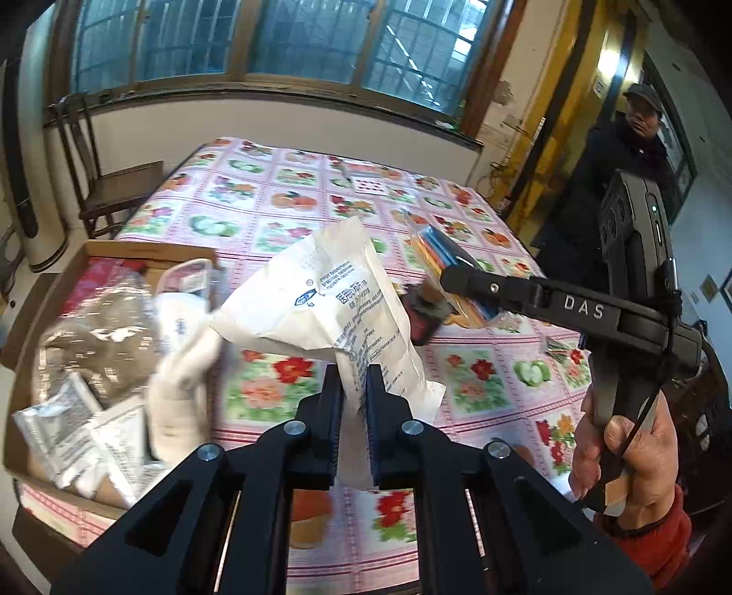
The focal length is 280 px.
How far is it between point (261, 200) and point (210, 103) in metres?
1.155

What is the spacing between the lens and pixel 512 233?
26.59 inches

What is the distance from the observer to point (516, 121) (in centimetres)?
120.6

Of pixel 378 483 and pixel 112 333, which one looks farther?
pixel 112 333

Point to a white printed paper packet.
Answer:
(330, 311)

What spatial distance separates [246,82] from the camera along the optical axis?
1.049m

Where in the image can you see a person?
[605, 162]

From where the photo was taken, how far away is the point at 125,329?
0.545ft

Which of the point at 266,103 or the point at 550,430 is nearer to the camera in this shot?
the point at 550,430

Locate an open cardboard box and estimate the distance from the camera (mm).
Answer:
(147,250), 270 mm

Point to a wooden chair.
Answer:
[119,188]

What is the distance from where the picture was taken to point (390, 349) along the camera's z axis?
14.3 centimetres

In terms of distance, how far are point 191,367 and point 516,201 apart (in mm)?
1760

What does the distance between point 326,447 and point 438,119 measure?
5.655 feet

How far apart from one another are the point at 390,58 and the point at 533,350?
1613 mm

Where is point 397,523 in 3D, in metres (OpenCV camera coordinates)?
(0.039, 0.197, 0.190)

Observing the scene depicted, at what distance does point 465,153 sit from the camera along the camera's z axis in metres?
1.372

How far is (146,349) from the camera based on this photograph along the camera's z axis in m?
0.177

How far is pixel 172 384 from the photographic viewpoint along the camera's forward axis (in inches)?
7.01

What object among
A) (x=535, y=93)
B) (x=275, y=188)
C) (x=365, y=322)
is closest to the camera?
(x=365, y=322)

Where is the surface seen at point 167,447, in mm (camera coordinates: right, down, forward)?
(-137, 108, 155)
